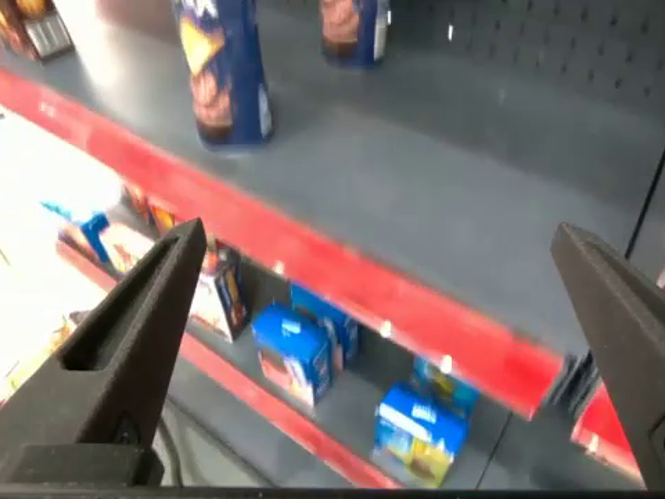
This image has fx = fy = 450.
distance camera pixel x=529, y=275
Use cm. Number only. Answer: 28.2
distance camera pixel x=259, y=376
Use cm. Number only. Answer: 65.5
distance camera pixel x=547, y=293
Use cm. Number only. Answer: 27.3
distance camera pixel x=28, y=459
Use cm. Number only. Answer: 6.3
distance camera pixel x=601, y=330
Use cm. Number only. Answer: 10.0
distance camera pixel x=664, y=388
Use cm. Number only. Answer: 8.0
